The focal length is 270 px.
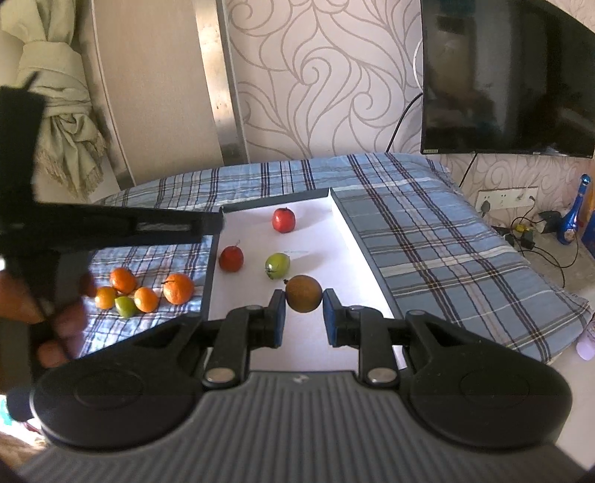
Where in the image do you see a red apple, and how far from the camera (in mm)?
(283, 220), 382 mm

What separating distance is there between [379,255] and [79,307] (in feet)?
1.05

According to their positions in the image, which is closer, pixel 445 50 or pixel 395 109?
pixel 445 50

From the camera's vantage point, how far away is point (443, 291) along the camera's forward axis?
27.1cm

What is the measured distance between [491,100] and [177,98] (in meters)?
0.80

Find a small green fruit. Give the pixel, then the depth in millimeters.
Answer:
(125, 307), 279 millimeters

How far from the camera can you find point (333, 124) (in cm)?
67.5

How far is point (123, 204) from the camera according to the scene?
55.4cm

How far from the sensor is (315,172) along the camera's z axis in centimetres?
54.6

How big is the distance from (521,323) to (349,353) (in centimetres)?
19.1

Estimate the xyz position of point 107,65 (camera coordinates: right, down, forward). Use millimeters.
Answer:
(-491, -410, 475)

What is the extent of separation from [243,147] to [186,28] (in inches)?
13.49

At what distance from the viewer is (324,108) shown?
0.65 meters

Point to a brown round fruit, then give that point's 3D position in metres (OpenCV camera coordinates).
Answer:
(303,292), at (0.001, 0.031, 0.132)

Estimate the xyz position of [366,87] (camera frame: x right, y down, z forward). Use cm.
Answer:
(16.2, -35.3, 61.8)

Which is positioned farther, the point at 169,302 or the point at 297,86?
the point at 297,86

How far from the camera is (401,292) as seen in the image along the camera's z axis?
0.921 ft

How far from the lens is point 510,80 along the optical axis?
50.6cm

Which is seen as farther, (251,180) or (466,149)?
(466,149)

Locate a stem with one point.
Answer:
[238, 243]

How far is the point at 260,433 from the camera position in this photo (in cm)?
3.9
